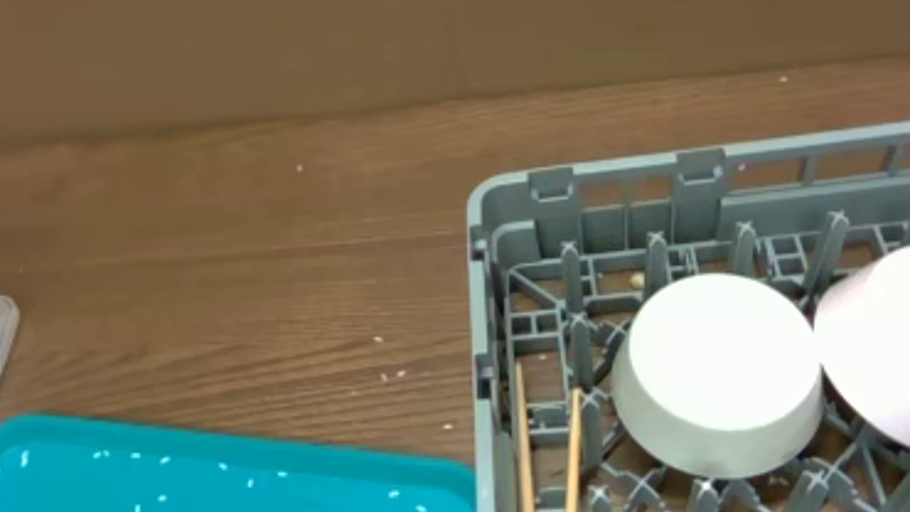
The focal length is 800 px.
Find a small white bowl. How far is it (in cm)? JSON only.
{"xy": [716, 385], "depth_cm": 42.1}
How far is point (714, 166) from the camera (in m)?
0.511
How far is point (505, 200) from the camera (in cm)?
53.4
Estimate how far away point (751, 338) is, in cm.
43.1
